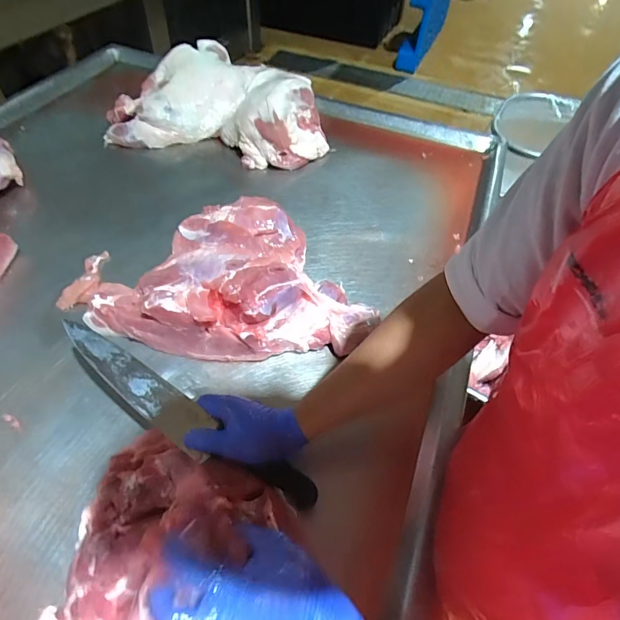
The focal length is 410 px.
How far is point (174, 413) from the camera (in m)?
0.46
